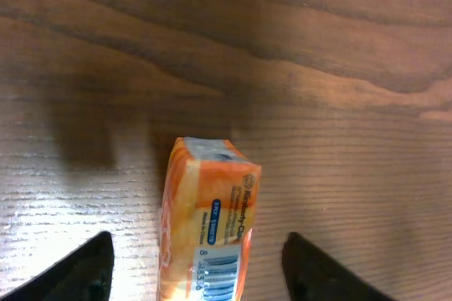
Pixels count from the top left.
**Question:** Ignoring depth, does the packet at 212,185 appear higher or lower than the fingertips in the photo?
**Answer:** higher

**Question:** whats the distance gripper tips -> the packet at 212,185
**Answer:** 2.8 centimetres

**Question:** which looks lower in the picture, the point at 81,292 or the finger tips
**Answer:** the point at 81,292

